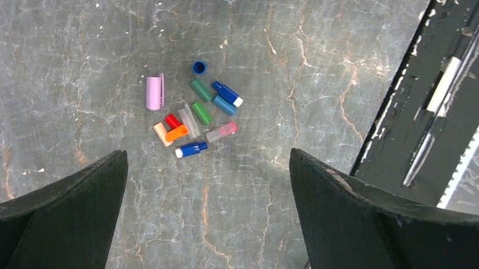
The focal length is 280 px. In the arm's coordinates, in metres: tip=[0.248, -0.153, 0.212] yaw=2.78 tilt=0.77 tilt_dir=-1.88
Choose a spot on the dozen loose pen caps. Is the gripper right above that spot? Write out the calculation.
Dozen loose pen caps: at (202, 113)
Spot straight below the gripper: (217, 117)
Error right in the picture ≈ -0.018 m
Error up in the picture ≈ 0.005 m
Picture right, in the arm's axes = (cos(yaw), sin(yaw)) = (cos(2.78), sin(2.78)) = (-0.935, 0.354)
Picture up, in the arm's axes = (-sin(yaw), cos(yaw)) = (-0.354, -0.935)
Move = error right × picture right + error up × picture up = -0.018 × (-0.935, 0.354) + 0.005 × (-0.354, -0.935) = (0.015, -0.011) m
Target = tip + move = (0.248, -0.153) + (0.015, -0.011) = (0.263, -0.164) m
Length of the move = √(0.015² + (-0.011)²) = 0.019 m
Lined up (within 0.02 m)? 0.019 < 0.02, so yes
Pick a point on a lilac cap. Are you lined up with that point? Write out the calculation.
Lilac cap: at (154, 92)
Spot straight below the gripper: (217, 117)
Error right in the picture ≈ -0.073 m
Error up in the picture ≈ 0.032 m
Picture right, in the arm's axes = (cos(yaw), sin(yaw)) = (cos(2.78), sin(2.78)) = (-0.935, 0.354)
Picture up, in the arm's axes = (-sin(yaw), cos(yaw)) = (-0.354, -0.935)
Move = error right × picture right + error up × picture up = -0.073 × (-0.935, 0.354) + 0.032 × (-0.354, -0.935) = (0.057, -0.056) m
Target = tip + move = (0.248, -0.153) + (0.057, -0.056) = (0.305, -0.209) m
Length of the move = √(0.057² + (-0.056)²) = 0.080 m
Lined up (within 0.02 m)? 0.080 ≥ 0.02, so no
